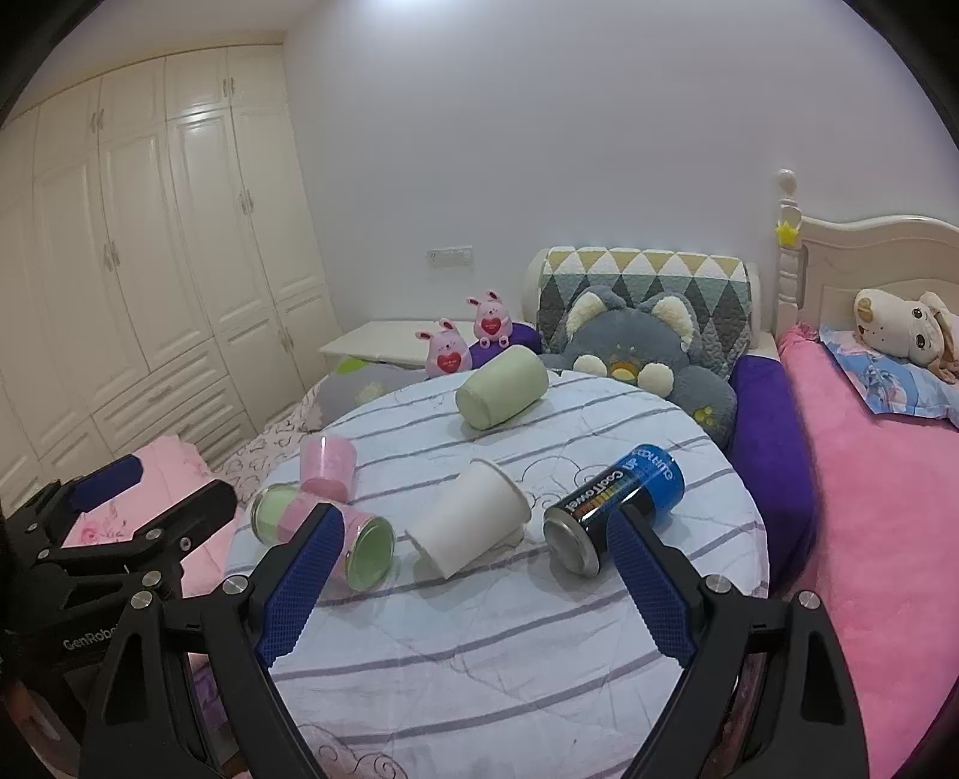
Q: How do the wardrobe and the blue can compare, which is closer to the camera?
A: The blue can
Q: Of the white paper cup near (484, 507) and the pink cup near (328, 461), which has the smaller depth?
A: The white paper cup
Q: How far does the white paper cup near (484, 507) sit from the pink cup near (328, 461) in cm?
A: Approximately 18.9 cm
